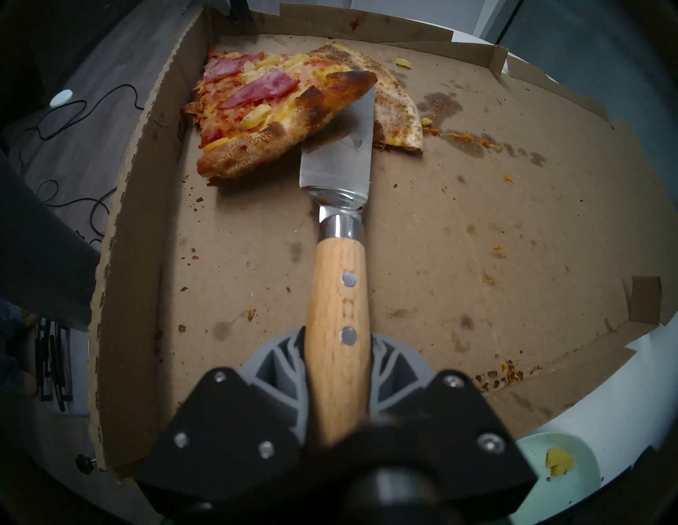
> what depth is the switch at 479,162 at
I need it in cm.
No switch in view, so I can't say.
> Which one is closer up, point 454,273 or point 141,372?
Point 141,372 is nearer.
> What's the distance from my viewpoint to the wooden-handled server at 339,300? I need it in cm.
Approximately 10.6 cm.
